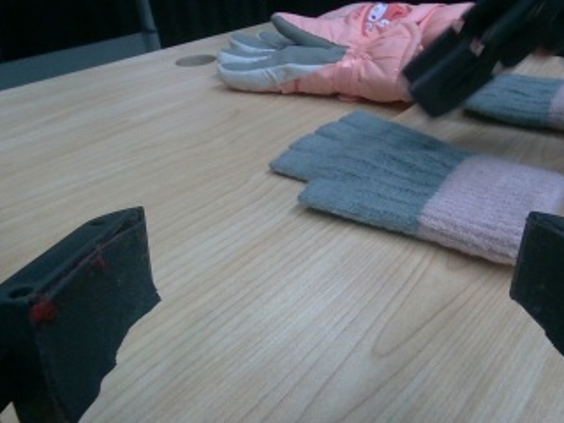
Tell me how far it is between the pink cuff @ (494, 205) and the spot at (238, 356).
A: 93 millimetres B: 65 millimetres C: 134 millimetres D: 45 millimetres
C
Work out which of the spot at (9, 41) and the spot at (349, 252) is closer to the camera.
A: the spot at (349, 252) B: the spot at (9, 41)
A
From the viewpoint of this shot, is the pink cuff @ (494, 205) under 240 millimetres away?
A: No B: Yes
B
